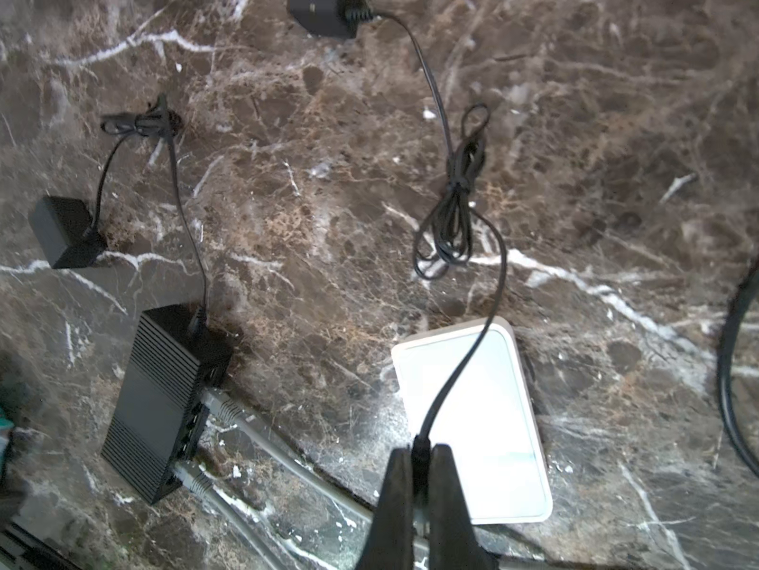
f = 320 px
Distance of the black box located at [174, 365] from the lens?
236mm.
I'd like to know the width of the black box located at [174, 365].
roughly 70mm
